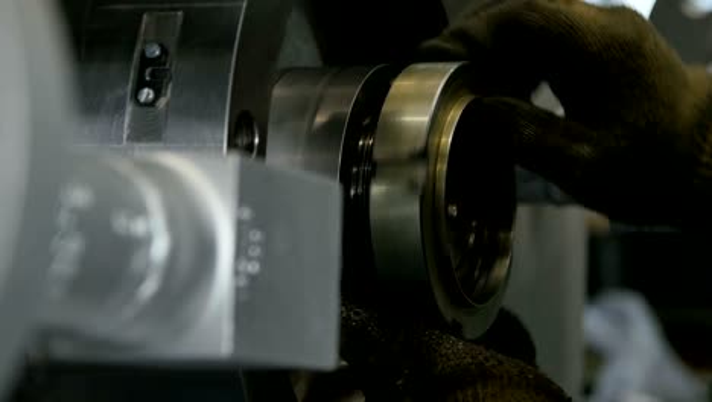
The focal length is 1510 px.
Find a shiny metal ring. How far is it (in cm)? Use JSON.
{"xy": [443, 195], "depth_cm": 73.7}
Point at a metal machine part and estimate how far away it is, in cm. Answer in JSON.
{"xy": [192, 265], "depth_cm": 44.5}
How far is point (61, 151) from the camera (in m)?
0.397
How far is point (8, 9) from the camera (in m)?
0.394
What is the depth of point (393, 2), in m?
0.847
